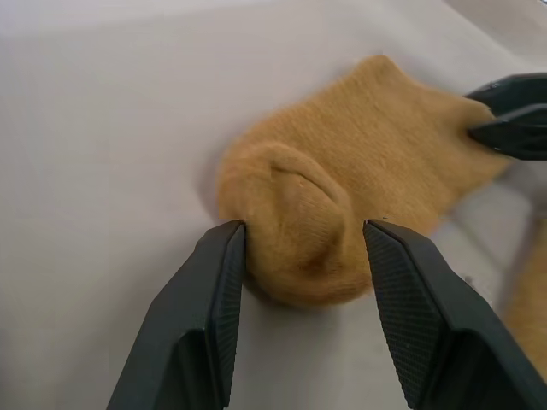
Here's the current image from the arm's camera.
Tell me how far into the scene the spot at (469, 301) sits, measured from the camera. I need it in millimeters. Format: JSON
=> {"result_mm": 64}
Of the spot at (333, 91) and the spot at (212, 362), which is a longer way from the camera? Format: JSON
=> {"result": "spot at (333, 91)"}
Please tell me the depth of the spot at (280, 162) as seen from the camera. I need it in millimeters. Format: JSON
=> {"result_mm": 108}
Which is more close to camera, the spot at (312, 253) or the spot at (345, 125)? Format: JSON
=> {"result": "spot at (312, 253)"}
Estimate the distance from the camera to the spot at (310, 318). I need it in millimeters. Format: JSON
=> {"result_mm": 99}
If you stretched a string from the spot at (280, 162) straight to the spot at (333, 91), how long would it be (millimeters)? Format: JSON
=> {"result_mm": 71}
